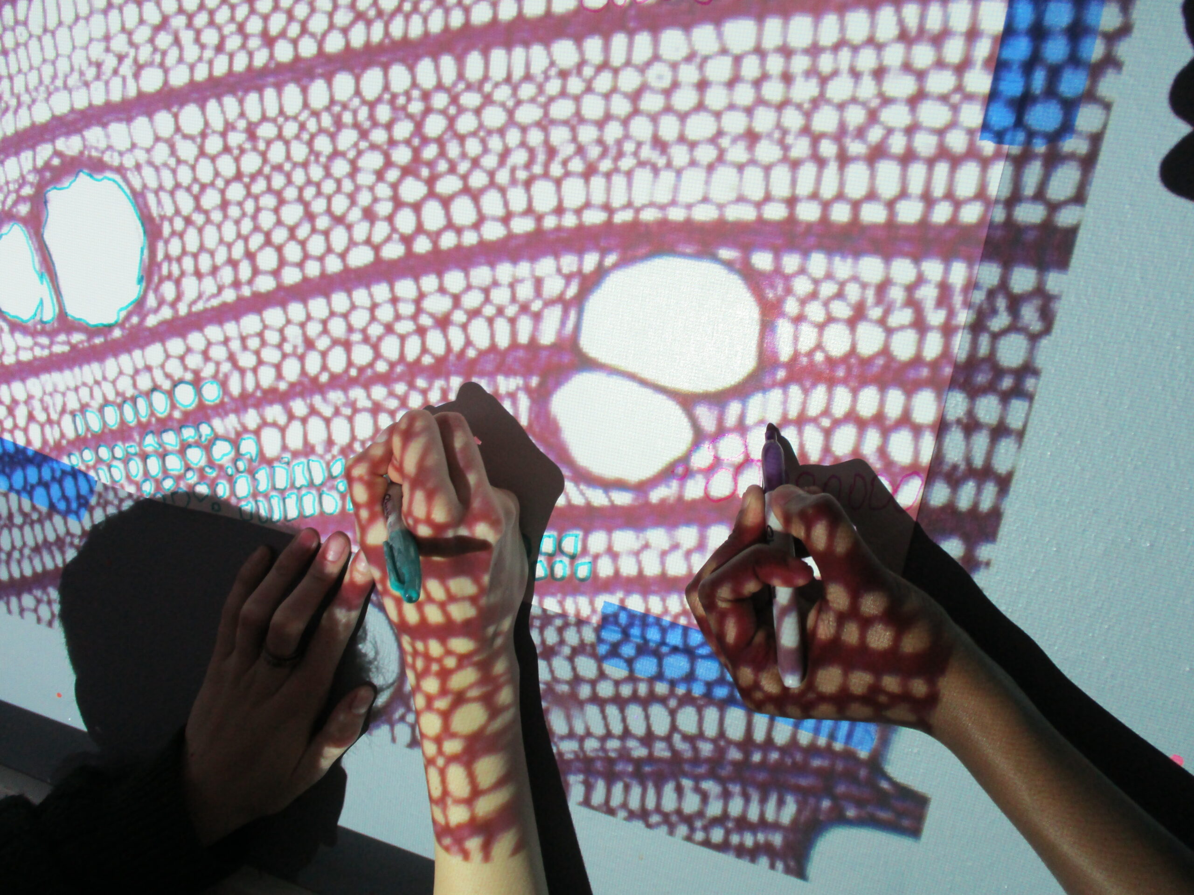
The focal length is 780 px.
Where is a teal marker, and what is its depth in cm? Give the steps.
Location: (400, 549)
Opposite edges: (389, 487), (410, 602)
Size in the image = √((410 - 389)² + (602 - 487)²) = 117 px
True size ≈ 5.9 cm
Depth = focal length × true size / size in the image = 780 × 5.9 / 117 = 39.3 cm
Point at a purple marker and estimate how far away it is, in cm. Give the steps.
Location: (782, 595)
Opposite edges: (768, 425), (794, 685)
Size in the image = √((794 - 768)² + (685 - 425)²) = 261 px
True size ≈ 13.2 cm
Depth = focal length × true size / size in the image = 780 × 13.2 / 261 = 39.4 cm
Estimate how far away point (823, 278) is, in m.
0.405
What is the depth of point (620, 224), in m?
0.420
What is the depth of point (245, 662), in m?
0.489
